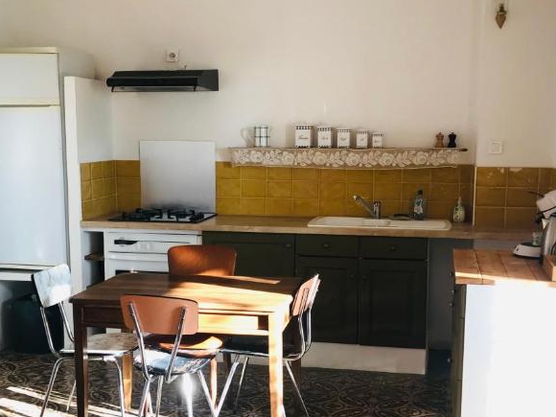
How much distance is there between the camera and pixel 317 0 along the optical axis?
19.5 feet

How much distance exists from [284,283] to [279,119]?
203 centimetres

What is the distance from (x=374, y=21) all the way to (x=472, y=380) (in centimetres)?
301

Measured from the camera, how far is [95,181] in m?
6.01

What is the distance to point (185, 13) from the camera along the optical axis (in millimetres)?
6141

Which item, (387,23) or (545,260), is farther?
(387,23)

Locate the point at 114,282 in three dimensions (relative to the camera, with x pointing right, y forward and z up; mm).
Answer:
(-896, 4417, -404)

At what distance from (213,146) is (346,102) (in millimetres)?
1056

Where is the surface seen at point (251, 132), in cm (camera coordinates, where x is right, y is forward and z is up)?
(-20, 610, 56)

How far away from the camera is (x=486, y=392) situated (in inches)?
148

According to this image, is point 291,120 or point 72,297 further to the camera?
point 291,120

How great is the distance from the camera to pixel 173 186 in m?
6.34

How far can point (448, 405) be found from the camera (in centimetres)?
482

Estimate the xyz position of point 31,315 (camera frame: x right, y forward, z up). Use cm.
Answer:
(-176, 572, -76)

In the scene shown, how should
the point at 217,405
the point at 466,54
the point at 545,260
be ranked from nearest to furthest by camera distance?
the point at 545,260
the point at 217,405
the point at 466,54

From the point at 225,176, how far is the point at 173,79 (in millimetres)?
896

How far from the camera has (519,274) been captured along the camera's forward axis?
12.7 ft

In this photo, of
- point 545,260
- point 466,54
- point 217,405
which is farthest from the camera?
point 466,54

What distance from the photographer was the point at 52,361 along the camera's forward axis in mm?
5631

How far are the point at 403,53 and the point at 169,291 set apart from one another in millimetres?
2744

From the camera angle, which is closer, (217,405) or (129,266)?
(217,405)

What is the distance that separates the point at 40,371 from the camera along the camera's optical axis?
541 cm

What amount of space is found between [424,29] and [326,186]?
4.28 ft
